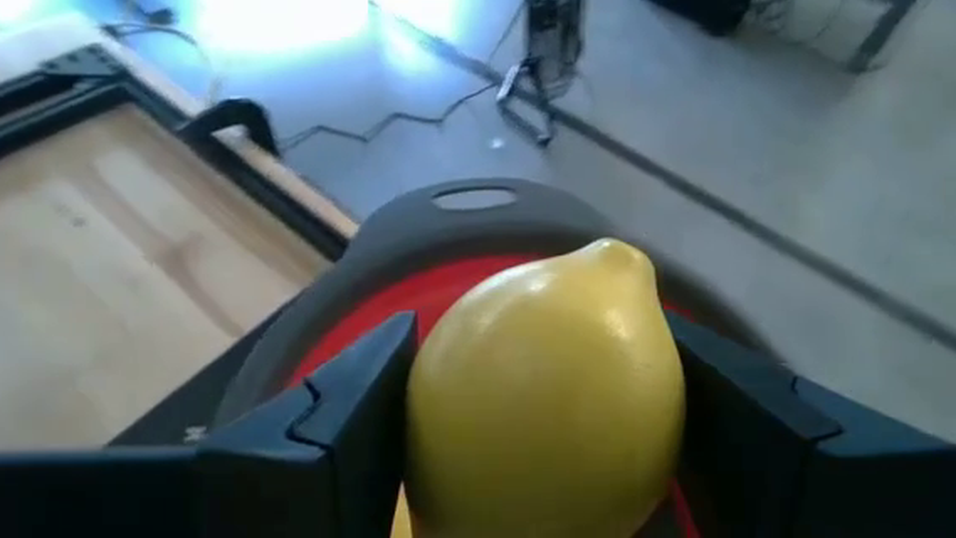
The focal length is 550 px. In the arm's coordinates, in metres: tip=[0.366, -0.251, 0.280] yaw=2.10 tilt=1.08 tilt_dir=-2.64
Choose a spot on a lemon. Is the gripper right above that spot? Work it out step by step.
Lemon: pixel (518, 422)
Spot straight below the gripper: (539, 328)
Error right in the image ≈ -0.007 m
Error up in the image ≈ -0.028 m
Image right, in the arm's axes = (cos(yaw), sin(yaw)) = (cos(2.10), sin(2.10)) = (-0.505, 0.863)
Image up, in the arm's axes = (-sin(yaw), cos(yaw)) = (-0.863, -0.505)
Move = error right · image right + error up · image up = -0.007 · (-0.505, 0.863) + (-0.028) · (-0.863, -0.505) = (0.028, 0.008) m
New position = tip + move = (0.366, -0.251) + (0.028, 0.008) = (0.394, -0.243) m
Length of the move = √(0.028² + 0.008²) = 0.029 m
Lined up (within 0.02 m)? 0.029 ≥ 0.02, so no
